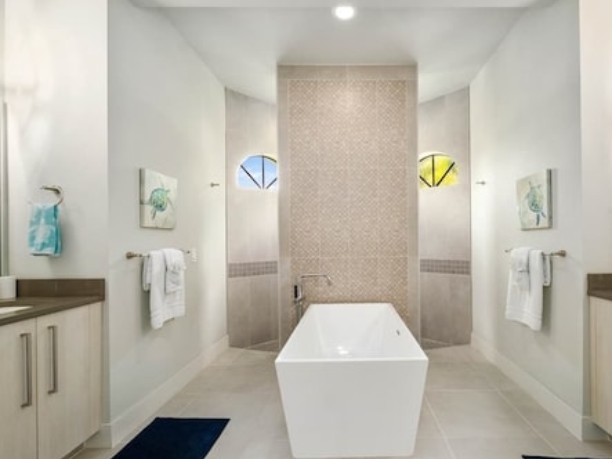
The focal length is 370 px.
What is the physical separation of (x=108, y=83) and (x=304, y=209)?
188 centimetres

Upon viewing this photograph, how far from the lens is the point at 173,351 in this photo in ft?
10.2

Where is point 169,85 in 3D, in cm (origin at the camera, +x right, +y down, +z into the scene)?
(-105, -113, 316)

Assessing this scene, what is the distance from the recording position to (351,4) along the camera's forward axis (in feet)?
8.33

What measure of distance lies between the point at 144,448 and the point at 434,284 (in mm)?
3440

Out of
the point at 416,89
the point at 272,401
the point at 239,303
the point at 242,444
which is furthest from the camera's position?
the point at 239,303

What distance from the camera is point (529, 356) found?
267cm

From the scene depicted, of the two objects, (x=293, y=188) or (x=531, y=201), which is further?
(x=293, y=188)

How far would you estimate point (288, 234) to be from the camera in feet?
12.3

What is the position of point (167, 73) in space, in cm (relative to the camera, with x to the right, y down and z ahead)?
(-105, -121, 313)

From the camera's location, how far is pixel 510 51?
9.91 ft

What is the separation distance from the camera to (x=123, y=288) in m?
2.51

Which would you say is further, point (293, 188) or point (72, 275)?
point (293, 188)

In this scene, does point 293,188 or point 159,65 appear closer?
point 159,65

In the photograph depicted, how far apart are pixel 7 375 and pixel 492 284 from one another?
3579 mm

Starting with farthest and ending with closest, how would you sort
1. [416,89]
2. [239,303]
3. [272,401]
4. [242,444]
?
[239,303]
[416,89]
[272,401]
[242,444]

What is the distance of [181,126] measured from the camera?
336 cm

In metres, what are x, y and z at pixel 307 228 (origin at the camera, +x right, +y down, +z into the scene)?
(0.04, 0.00, 3.73)

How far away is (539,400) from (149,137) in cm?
344

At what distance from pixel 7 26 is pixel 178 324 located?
224 cm

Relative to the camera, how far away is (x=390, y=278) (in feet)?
11.9

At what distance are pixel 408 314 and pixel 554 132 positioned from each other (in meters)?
2.06

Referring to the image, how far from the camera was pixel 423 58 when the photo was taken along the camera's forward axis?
3.54 m
